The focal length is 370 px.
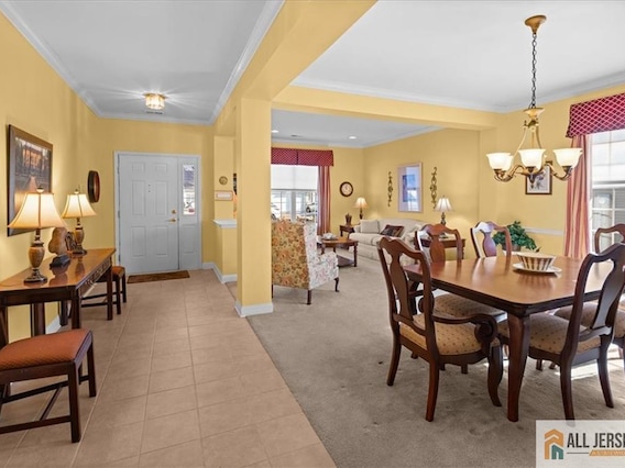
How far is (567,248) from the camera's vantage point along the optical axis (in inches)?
175

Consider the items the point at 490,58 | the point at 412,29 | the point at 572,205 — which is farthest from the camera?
the point at 572,205

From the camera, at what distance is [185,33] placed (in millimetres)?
3077

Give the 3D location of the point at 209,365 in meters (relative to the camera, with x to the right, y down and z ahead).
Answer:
(-0.79, 1.01, 2.89)

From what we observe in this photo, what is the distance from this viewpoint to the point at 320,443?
1947 millimetres

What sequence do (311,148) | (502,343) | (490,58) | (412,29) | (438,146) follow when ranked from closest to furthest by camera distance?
(502,343) → (412,29) → (490,58) → (438,146) → (311,148)

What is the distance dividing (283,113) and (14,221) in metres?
4.29

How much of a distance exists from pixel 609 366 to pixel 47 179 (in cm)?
501

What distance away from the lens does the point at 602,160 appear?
4.22 m

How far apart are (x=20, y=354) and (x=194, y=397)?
0.97 metres

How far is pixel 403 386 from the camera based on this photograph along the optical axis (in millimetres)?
2500

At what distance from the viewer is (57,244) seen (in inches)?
126

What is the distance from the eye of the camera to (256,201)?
4.01 meters

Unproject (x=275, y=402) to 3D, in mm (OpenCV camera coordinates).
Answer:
(-229, 1061, 2347)

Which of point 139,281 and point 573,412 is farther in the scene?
point 139,281

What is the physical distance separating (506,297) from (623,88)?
352 cm

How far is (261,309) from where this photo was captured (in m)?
4.13

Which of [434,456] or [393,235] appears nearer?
[434,456]

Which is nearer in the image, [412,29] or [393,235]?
[412,29]

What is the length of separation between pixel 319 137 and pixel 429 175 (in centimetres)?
261

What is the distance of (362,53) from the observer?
3.44 m

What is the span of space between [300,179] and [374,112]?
14.8 feet

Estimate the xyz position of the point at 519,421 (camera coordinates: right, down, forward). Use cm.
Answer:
(118, 106, 207)
